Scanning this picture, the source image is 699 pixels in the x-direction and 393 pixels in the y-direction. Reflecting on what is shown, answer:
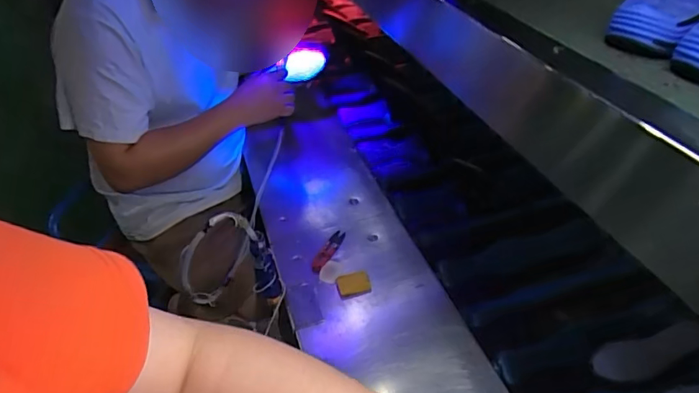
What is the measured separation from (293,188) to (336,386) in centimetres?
72.9

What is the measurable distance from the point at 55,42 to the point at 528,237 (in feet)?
2.870

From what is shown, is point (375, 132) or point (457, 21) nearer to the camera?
point (457, 21)

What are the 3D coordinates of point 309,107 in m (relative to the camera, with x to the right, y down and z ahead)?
(-0.090, -0.201, 1.089)

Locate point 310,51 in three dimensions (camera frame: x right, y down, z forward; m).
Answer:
(-0.081, -0.303, 1.010)

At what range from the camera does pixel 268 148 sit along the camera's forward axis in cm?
109.4

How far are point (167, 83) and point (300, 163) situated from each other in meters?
0.311

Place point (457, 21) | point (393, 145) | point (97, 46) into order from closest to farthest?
point (97, 46), point (457, 21), point (393, 145)

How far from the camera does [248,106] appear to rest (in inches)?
35.13

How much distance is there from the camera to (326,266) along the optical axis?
31.48 inches

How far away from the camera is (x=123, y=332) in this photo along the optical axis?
0.255m

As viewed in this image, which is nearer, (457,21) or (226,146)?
(457,21)

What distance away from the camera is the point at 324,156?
1.085 metres

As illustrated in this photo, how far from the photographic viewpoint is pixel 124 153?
0.845 metres

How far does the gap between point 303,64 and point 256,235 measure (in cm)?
46.9

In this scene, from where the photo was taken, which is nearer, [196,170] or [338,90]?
[196,170]

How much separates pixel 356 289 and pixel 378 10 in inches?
22.90

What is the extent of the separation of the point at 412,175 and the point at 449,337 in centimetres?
45.0

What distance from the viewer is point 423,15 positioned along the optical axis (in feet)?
3.079

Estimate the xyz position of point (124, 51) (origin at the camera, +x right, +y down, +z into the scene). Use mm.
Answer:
(-378, -244, 811)

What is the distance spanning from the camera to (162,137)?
867 millimetres

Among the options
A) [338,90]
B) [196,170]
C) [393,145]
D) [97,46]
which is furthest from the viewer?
[338,90]

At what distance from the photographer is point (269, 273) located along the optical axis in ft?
2.354
